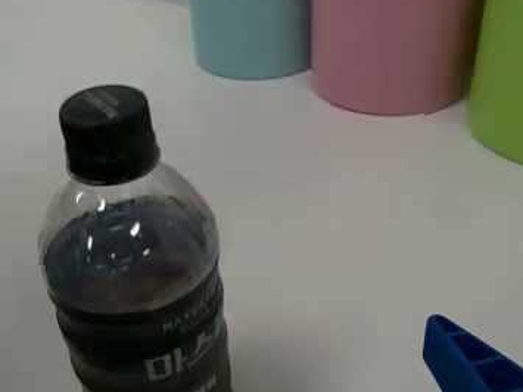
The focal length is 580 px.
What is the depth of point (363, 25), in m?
0.509
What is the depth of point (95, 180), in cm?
19.1
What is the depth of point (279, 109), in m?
0.574
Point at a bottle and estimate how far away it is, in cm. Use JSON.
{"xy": [143, 291], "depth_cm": 20.0}
